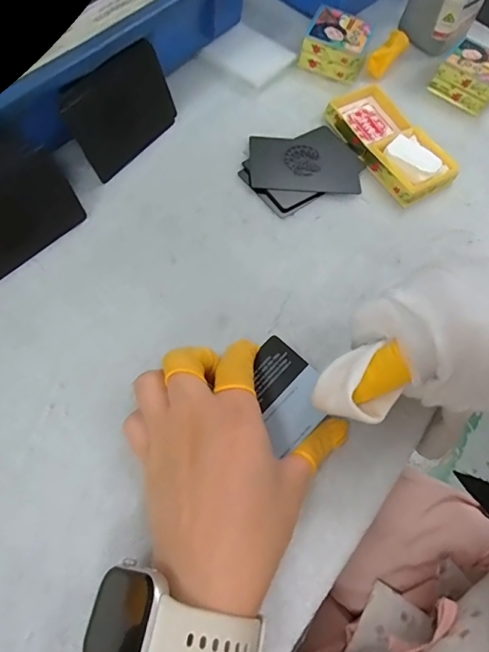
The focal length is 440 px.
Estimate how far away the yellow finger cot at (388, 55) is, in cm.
40.8
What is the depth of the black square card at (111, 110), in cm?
31.4
